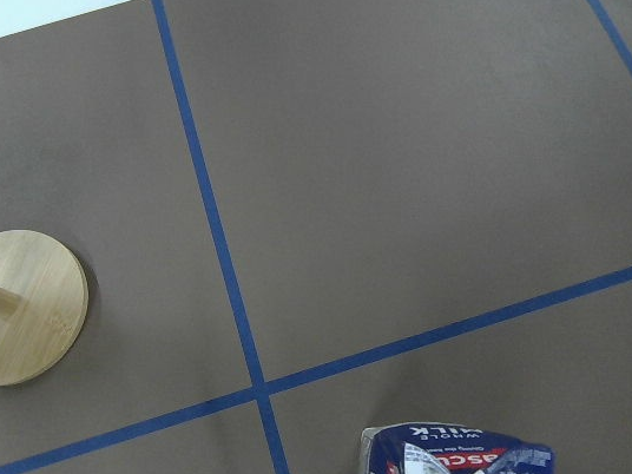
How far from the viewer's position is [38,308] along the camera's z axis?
1.438 ft

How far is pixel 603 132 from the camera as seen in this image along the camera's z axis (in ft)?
1.59

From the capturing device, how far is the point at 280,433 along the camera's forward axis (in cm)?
41.4

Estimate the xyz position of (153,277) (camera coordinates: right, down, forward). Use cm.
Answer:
(-13.6, 3.4, 45.6)

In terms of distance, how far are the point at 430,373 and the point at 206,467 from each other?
18.4 cm

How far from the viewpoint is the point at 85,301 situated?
1.457ft

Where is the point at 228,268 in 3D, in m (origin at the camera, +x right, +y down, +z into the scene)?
(-0.073, 0.026, 0.457)

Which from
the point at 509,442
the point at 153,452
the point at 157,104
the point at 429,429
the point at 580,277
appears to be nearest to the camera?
the point at 509,442

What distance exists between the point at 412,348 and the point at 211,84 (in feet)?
0.98

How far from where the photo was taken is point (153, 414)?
421mm

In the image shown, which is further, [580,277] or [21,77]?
[21,77]

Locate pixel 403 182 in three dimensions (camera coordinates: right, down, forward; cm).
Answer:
(7.6, -4.7, 47.7)

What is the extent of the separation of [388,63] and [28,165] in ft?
1.12

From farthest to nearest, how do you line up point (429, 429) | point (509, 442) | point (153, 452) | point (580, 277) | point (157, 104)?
1. point (157, 104)
2. point (580, 277)
3. point (153, 452)
4. point (429, 429)
5. point (509, 442)

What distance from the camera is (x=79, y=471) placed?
410 millimetres

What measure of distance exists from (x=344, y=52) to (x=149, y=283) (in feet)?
0.91

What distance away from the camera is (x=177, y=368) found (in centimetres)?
43.2

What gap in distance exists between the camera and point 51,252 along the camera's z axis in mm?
452

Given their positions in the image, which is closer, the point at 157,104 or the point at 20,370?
the point at 20,370

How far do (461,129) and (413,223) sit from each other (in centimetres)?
10.0

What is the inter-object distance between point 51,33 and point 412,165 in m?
0.38

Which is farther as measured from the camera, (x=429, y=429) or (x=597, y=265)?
(x=597, y=265)

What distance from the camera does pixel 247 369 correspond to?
43.0cm
